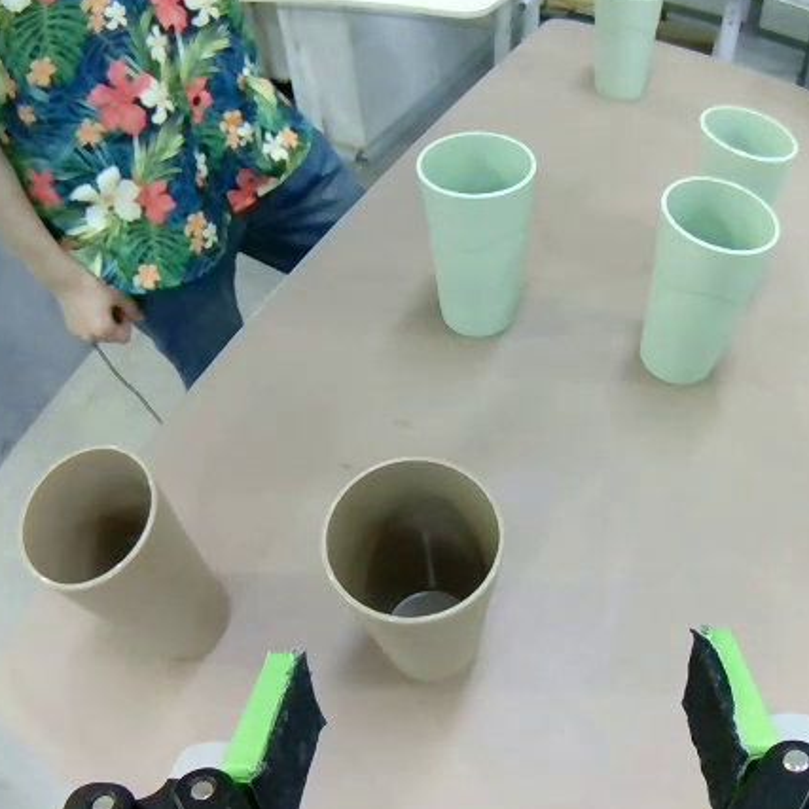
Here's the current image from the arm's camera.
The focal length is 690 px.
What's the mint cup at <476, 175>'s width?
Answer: 7.3 cm.
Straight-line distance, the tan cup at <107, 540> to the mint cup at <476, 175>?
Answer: 38.5 cm.
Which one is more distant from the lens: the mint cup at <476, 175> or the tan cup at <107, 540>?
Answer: The mint cup.
